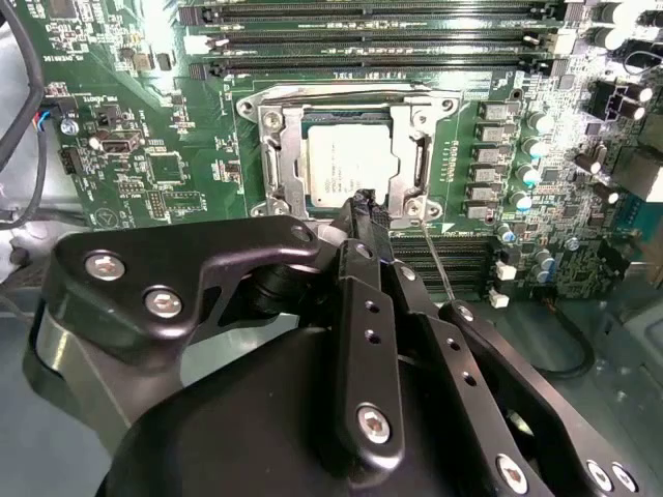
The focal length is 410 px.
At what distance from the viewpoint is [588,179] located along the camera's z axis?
0.692 feet

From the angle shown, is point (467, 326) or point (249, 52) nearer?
point (467, 326)

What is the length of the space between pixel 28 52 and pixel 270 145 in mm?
108

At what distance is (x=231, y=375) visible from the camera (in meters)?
0.069

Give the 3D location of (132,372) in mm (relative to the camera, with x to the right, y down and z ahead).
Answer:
(-33, 21, 67)

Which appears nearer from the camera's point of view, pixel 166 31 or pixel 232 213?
pixel 166 31

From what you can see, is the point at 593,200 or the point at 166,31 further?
the point at 593,200

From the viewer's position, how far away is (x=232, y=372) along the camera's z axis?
7.0cm

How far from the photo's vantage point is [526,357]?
0.217 metres

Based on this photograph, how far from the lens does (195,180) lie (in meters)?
0.213

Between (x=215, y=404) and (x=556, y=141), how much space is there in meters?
0.204

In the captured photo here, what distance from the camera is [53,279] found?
0.067 metres

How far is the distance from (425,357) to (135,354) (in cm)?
6.0

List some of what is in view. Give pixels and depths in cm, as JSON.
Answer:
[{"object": "thin silver lever rod", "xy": [440, 271], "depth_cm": 23.5}, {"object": "cpu cover", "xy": [282, 167], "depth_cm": 20.1}]

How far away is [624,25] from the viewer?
0.168 meters

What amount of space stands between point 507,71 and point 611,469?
0.162 metres

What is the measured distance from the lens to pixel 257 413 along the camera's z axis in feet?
0.210

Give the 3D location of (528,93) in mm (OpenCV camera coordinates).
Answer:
(92, -71, 189)
